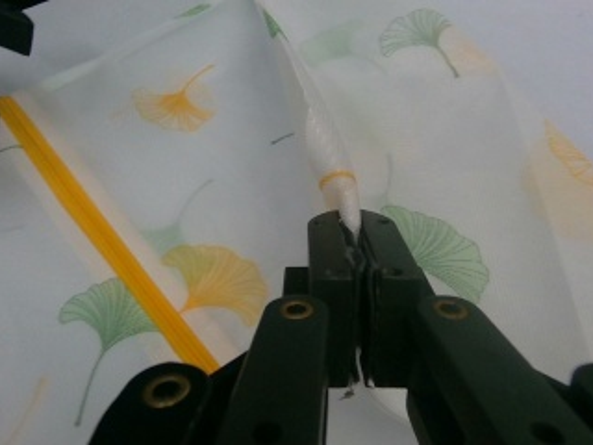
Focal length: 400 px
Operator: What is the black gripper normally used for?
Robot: It is used for grasping and holding objects.
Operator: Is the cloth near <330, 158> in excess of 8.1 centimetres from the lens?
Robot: yes
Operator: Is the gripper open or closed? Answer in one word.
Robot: Closed
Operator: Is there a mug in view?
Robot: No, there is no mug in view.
